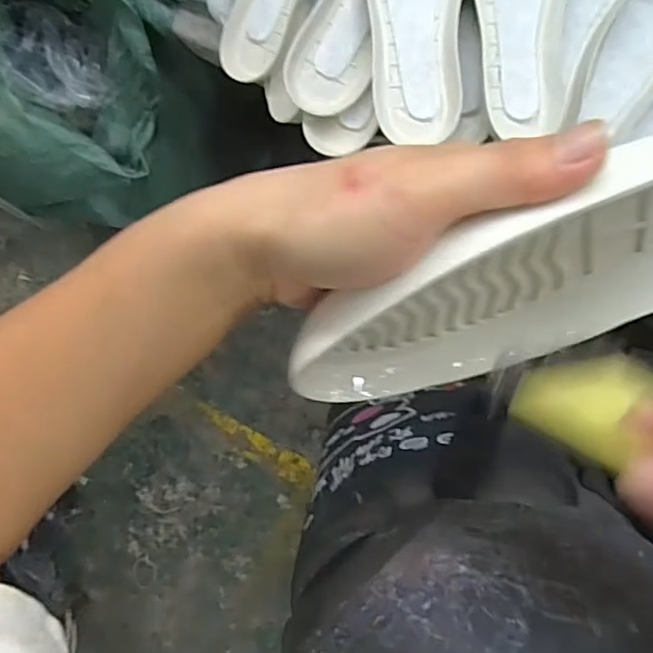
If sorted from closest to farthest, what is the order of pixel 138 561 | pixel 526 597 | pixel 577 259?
pixel 577 259
pixel 526 597
pixel 138 561

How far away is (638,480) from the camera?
172 mm

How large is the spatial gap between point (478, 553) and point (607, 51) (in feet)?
1.65

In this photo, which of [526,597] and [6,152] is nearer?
[526,597]

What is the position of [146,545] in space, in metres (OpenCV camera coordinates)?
(-0.426, 0.516, 1.479)

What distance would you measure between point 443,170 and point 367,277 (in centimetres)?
4.3

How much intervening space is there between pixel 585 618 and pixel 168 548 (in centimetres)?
134.9

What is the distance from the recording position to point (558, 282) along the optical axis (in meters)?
0.24

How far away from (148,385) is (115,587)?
4.798ft

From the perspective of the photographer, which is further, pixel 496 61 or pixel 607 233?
pixel 496 61

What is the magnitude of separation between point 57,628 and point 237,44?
0.56 m

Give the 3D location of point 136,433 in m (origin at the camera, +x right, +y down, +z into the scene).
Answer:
(-0.441, 0.246, 1.437)

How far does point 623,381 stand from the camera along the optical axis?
0.21 meters

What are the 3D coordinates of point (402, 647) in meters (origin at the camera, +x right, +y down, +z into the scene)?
(0.029, 0.123, 0.238)

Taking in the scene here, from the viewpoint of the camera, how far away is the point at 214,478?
4.715 ft

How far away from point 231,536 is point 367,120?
3.690 feet

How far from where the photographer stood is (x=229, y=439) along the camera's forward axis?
1.42 meters

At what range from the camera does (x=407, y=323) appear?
0.857 ft

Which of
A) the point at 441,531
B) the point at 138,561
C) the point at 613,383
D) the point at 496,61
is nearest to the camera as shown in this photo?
the point at 613,383

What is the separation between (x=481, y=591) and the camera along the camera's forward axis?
27.3 cm

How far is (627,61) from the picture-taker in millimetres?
561

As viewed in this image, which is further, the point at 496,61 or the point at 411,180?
the point at 496,61

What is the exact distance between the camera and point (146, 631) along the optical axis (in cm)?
148.6
